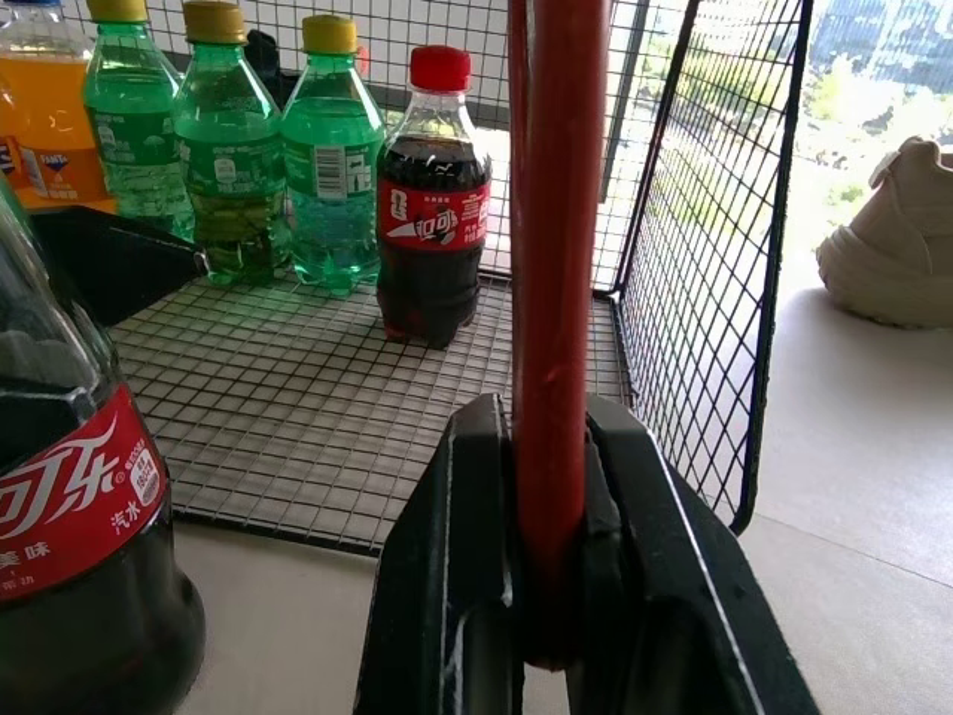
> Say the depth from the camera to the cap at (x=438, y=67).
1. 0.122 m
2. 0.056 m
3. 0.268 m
3
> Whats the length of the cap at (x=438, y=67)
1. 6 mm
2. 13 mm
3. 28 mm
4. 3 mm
3
